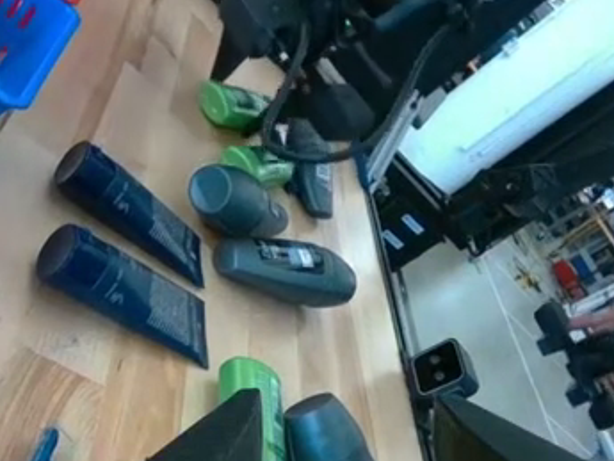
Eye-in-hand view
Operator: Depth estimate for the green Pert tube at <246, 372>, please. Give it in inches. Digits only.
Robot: 11.4
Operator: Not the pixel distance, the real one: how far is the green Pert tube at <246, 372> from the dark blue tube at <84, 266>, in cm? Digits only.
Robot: 9.4
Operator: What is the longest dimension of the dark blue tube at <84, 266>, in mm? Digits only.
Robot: 83
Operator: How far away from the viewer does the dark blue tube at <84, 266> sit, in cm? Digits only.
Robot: 24.1
